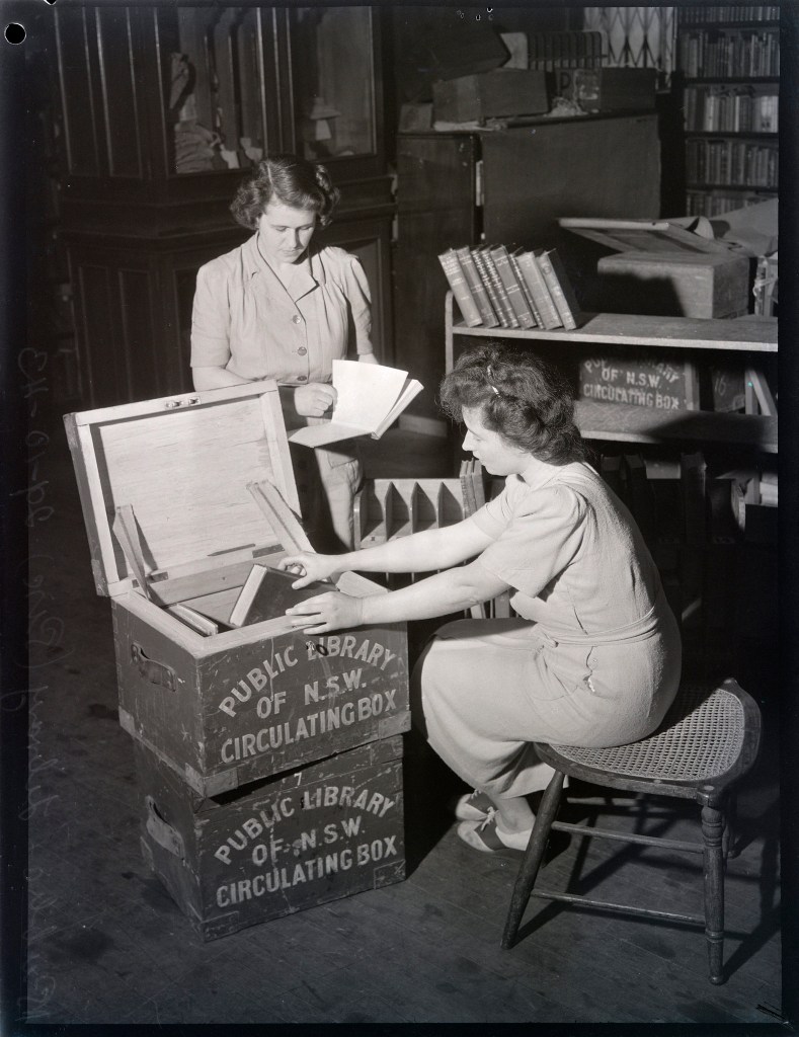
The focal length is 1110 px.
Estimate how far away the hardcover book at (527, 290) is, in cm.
377.5
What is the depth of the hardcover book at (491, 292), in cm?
381.1
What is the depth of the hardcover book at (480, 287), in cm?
382.8
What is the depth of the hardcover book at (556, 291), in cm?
374.8
